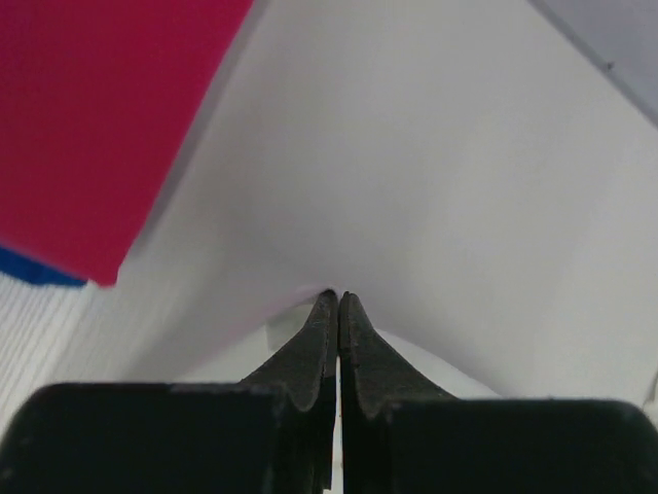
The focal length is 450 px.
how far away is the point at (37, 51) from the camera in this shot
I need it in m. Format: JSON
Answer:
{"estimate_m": 0.144}
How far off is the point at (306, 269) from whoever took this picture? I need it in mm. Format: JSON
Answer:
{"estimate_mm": 243}
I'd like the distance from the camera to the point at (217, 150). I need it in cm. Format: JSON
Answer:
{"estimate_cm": 22.1}
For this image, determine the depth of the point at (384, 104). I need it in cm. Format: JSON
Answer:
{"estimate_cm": 25.2}
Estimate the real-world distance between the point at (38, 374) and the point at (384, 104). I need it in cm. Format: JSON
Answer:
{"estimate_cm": 21.8}
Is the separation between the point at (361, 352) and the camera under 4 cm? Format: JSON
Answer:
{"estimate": false}
